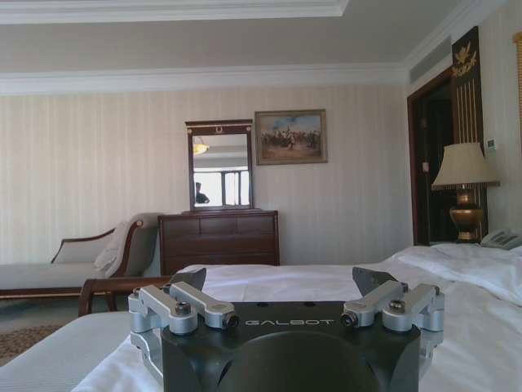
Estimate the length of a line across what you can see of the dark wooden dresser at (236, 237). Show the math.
Actual size ≈ 112.7 cm
Edges: (160, 245), (278, 234)
Size in pixels = √((278 - 160)² + (245 - 234)²) = 119 px
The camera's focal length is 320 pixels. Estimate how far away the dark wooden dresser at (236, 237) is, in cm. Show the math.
Depth = focal length · actual size / size in pixels = 320 · 112.7 / 119 = 303.1 cm
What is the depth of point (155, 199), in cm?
352.6
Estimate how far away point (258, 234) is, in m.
3.09
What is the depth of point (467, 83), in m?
2.56
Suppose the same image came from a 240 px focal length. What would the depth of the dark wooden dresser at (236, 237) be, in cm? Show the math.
Depth = focal length · actual size / size in pixels = 240 · 112.7 / 119 = 227.3 cm
